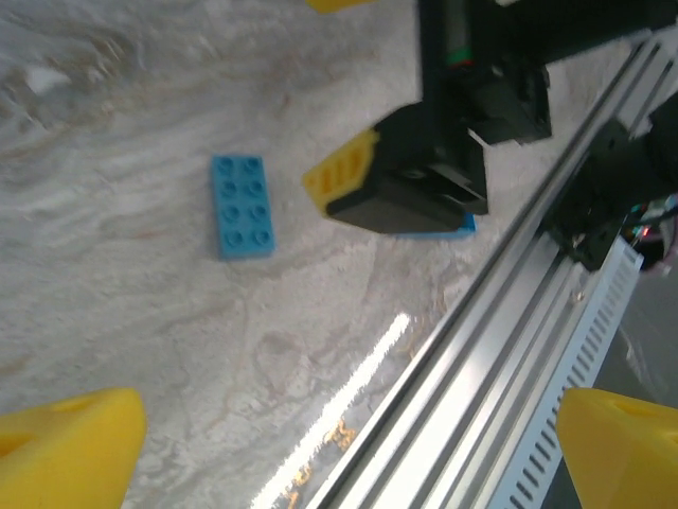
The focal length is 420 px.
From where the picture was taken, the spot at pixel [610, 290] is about 394 mm away.
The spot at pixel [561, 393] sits 336 mm from the camera.
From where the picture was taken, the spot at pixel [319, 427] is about 255 mm away.
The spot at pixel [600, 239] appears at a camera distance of 391 mm.
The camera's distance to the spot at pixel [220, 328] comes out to 248 mm.
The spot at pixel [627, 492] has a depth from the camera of 71 mm.
